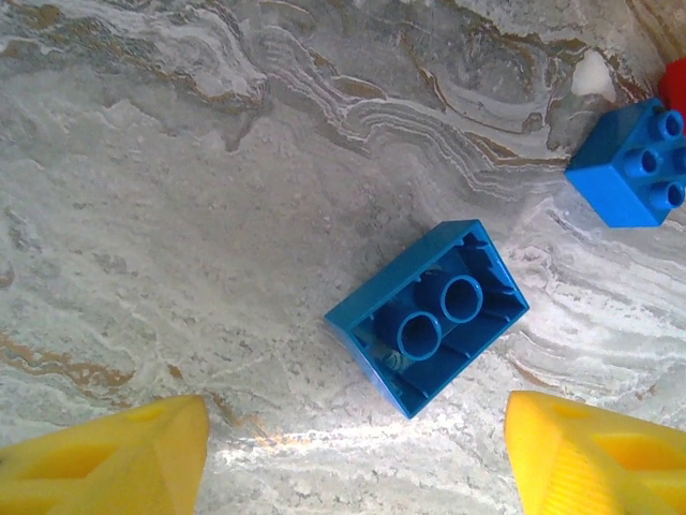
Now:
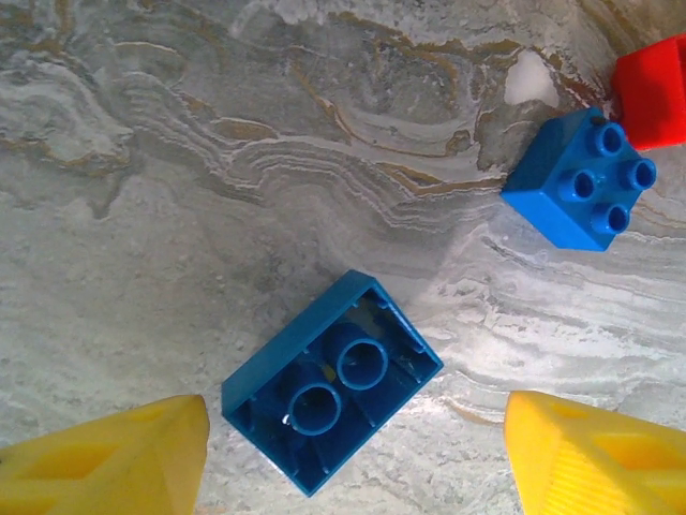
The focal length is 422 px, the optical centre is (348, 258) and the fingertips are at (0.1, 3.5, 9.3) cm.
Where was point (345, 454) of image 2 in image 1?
[441, 383]
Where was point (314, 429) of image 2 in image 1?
[417, 355]
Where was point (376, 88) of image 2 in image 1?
[469, 67]
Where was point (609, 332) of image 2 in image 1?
[650, 311]
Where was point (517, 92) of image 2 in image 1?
[582, 85]
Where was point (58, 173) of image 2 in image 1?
[200, 106]
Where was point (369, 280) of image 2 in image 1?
[473, 222]
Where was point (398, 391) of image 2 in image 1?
[482, 333]
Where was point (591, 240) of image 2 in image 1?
[649, 215]
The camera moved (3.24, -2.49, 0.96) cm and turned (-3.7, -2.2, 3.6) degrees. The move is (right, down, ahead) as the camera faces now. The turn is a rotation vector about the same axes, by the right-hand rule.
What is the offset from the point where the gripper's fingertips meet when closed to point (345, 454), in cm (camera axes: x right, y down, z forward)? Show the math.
Match in image 1: (441, 383)
Lens distortion: small
Without the rotation = (441, 383) rotated by (3.7, 2.2, -3.6) degrees = (463, 348)
Disparity in x = 463 − 345 = 118 px
Pixels from centre = 463 − 348 = 115 px
Depth = (focal length × move right − pixels from centre × move ahead) ÷ disparity = (422 × 3.24 − 115 × 0.96) ÷ 118 = (1367.28 − 110.4) ÷ 118 = 1256.88 ÷ 118 = 10.7 cm
Right of the camera = (x − centre x) × depth ÷ focal length = (345 − 348) × 10.7 ÷ 422 = -0.1 cm
Down from the camera = (y − centre y) × depth ÷ focal length = (454 − 258) × 10.7 ÷ 422 = 5.0 cm
Offset = (right, down, depth) − fingertips = (-0.1, 5.0, 10.7) − (0.1, 3.5, 9.3) = (-0.2, 1.5, 1.4) cm
If I closed now, would that point be between the fingertips? no
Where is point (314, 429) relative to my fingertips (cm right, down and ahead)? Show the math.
Match in image 1: (417, 355)
Lens distortion: small
Without the rotation = (417, 355) rotated by (3.7, 2.2, -3.6) degrees = (438, 322)
Disparity in x = 438 − 314 = 124 px
Pixels from centre = 438 − 348 = 90 px
Depth = (focal length × move right − pixels from centre × move ahead) ÷ disparity = (422 × 3.24 − 90 × 0.96) ÷ 124 = (1367.28 − 86.4) ÷ 124 = 1280.88 ÷ 124 = 10.3 cm
Right of the camera = (x − centre x) × depth ÷ focal length = (314 − 348) × 10.3 ÷ 422 = -0.8 cm
Down from the camera = (y − centre y) × depth ÷ focal length = (429 − 258) × 10.3 ÷ 422 = 4.2 cm
Offset = (right, down, depth) − fingertips = (-0.8, 4.2, 10.3) − (0.1, 3.5, 9.3) = (-0.9, 0.7, 1.0) cm
If I closed now, would that point be between the fingertips? maybe
